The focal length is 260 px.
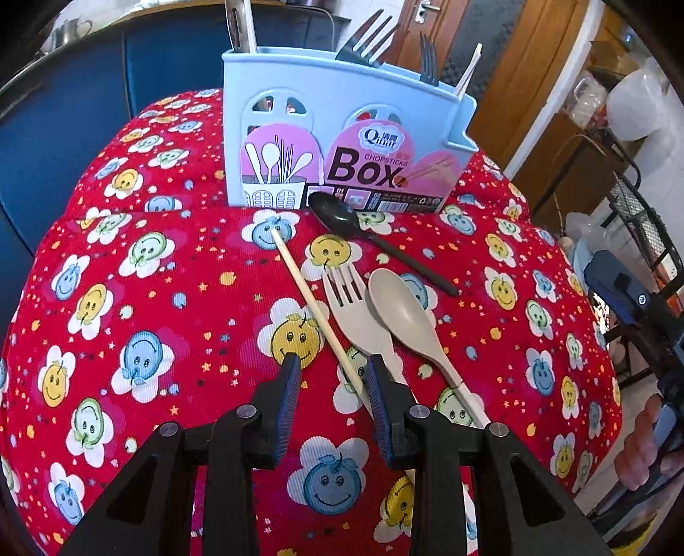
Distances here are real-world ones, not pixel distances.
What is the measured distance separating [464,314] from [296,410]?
119 millimetres

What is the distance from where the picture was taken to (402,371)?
13.2cm

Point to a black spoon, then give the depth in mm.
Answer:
(342, 218), 166 mm

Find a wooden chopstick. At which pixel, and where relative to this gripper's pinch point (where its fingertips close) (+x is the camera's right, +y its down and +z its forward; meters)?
[308, 291], offset (-0.015, -0.036, 0.013)

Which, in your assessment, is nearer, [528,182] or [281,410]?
[281,410]

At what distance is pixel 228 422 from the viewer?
0.070 metres

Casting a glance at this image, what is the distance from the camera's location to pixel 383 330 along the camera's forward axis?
0.459ft

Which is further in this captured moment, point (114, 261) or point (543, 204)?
point (543, 204)

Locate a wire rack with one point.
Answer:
[641, 223]

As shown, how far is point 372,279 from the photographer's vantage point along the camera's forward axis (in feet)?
0.483

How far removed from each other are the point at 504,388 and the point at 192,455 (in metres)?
0.168

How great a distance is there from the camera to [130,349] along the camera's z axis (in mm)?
108

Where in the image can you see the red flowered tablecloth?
(149, 299)

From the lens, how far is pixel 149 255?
0.452ft

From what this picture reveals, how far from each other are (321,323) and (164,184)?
0.190 meters

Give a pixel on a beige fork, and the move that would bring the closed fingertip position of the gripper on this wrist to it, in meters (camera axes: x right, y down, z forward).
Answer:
[359,316], offset (0.013, -0.022, 0.013)

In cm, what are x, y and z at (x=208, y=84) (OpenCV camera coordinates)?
(-36.3, -59.3, 51.0)

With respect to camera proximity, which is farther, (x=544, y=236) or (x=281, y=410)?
(x=544, y=236)

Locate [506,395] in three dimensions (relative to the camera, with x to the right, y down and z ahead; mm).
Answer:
(108, 65, 132)

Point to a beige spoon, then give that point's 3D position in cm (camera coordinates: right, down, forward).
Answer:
(406,316), at (3.9, 1.3, 14.4)

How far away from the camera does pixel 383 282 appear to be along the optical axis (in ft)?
0.491

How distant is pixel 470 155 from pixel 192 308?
0.221 meters

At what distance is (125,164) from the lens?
17.8 cm
